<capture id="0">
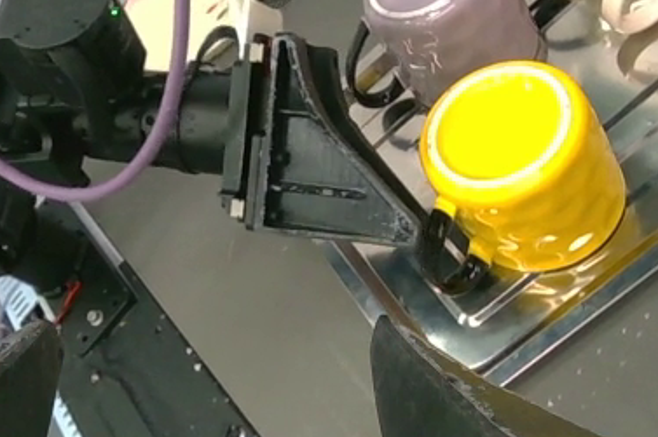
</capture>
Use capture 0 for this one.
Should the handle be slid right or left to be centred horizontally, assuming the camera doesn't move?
left
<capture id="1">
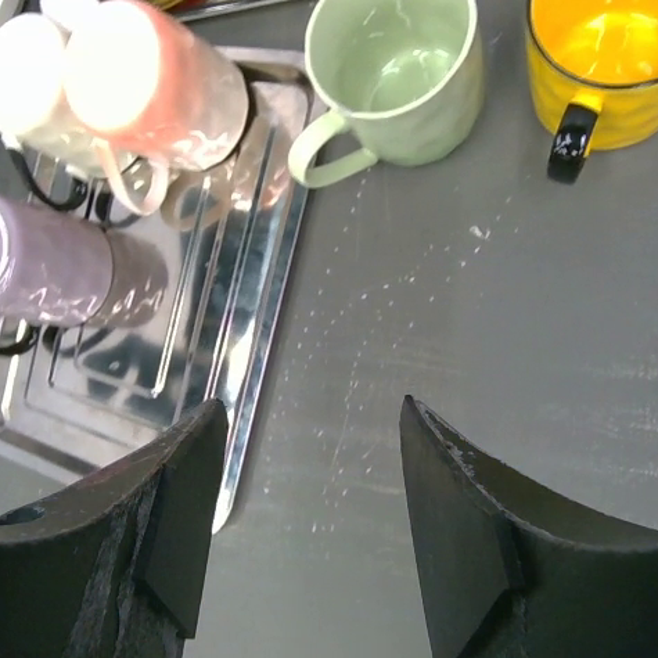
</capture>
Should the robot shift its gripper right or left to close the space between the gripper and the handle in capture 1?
right
